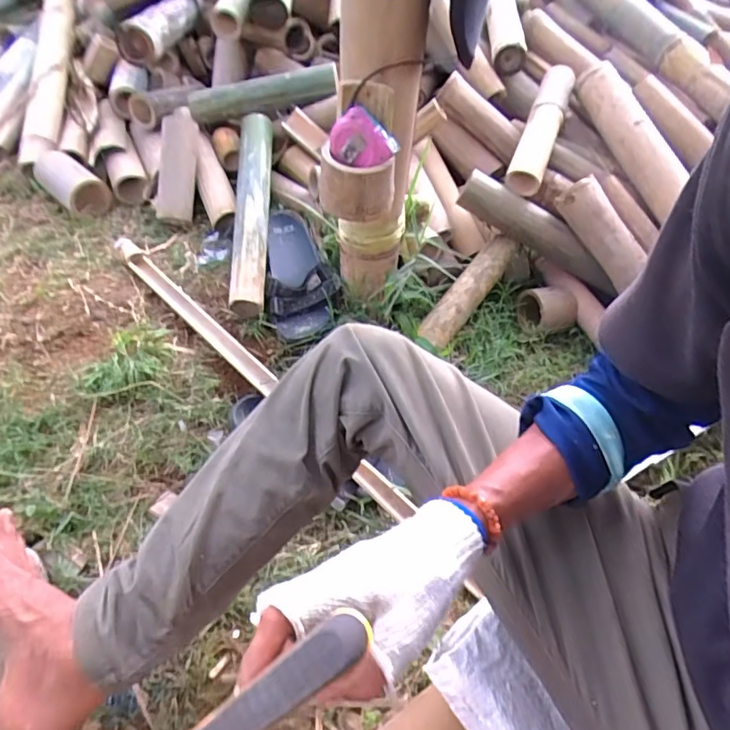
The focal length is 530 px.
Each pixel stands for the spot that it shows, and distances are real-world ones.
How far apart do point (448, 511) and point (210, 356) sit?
572 mm

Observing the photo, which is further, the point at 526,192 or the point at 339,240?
the point at 526,192

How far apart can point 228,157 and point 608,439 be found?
94.4cm

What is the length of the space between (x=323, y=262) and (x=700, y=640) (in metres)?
0.736

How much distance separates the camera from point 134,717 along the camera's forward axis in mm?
582

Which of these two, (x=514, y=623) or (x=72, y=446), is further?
(x=72, y=446)

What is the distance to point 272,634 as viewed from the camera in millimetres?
299

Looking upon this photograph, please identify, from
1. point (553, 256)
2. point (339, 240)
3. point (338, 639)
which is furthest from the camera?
point (553, 256)

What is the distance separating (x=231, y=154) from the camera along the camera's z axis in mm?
1072

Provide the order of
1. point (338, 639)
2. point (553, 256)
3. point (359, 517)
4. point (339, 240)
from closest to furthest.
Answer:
point (338, 639), point (359, 517), point (339, 240), point (553, 256)

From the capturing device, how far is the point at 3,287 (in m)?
0.877

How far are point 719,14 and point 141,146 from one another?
4.322 ft

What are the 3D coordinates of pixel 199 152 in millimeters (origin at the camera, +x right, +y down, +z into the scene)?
(-320, -410, 1029)

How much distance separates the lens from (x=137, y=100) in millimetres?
1089

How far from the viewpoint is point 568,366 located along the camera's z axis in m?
0.931

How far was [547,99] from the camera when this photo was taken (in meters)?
1.000

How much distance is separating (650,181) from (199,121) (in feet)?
2.858

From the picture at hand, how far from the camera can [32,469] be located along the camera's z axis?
28.47 inches

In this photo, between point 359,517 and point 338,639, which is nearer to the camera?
point 338,639

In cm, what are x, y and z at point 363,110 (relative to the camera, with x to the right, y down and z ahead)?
(-0.2, -27.7, 58.1)

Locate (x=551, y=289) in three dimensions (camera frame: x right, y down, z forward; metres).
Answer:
(0.343, -0.139, 0.983)

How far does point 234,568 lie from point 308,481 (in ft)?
0.359

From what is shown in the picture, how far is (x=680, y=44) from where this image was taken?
103.4 cm
